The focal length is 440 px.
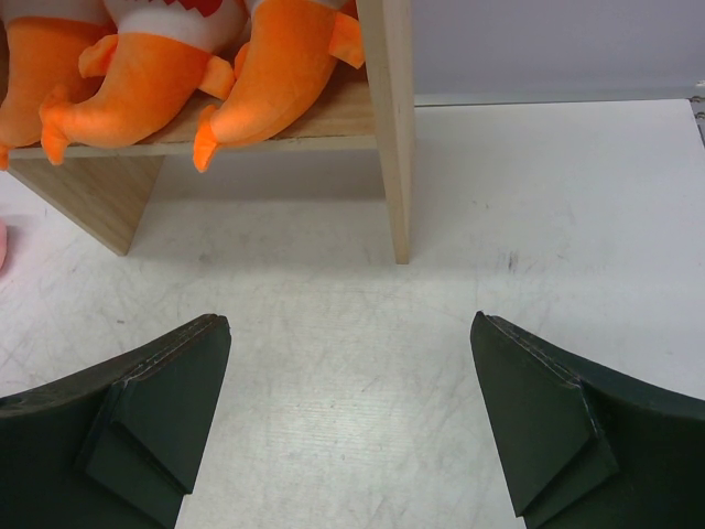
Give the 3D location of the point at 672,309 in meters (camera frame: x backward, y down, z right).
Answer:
(-0.443, 0.048, 0.333)

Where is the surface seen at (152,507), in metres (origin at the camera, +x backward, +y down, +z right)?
(-0.094, 0.053, -0.043)

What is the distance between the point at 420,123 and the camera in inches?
24.23

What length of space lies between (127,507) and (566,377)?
9.1cm

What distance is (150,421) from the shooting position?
0.093 metres

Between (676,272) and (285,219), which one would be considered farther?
(285,219)

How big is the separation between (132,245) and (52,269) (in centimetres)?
12.1

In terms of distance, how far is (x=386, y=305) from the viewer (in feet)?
1.630

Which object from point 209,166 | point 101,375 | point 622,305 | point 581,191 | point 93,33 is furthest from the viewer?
point 209,166

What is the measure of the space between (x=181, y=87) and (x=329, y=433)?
351 mm

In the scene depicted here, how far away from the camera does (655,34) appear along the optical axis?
0.520 meters

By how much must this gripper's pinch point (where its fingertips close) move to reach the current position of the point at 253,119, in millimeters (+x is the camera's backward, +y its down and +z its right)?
(-170, -124, -68)

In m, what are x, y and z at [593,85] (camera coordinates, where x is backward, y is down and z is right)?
(-0.595, -0.246, 0.337)

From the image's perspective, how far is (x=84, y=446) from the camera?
0.071 m

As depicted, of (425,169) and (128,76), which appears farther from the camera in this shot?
(425,169)

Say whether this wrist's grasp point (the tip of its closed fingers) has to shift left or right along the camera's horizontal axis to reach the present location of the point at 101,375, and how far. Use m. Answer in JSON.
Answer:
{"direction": "left", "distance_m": 0.048}

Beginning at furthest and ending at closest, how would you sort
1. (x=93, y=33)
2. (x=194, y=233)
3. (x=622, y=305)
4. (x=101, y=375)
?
(x=194, y=233)
(x=622, y=305)
(x=93, y=33)
(x=101, y=375)

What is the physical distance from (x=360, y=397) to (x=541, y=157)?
378 mm

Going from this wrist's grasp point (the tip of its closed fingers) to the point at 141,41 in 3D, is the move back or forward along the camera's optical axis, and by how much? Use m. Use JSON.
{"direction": "forward", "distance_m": 0.186}

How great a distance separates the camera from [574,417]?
82 mm

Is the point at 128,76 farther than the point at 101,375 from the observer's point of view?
Yes

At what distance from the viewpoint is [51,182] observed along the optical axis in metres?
0.471

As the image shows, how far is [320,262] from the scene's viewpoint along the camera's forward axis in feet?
1.764

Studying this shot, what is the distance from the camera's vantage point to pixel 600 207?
50.9 centimetres

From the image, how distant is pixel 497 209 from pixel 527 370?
0.457m

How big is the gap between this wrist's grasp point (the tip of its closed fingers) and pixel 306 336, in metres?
0.355

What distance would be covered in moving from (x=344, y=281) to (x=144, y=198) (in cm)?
32.9
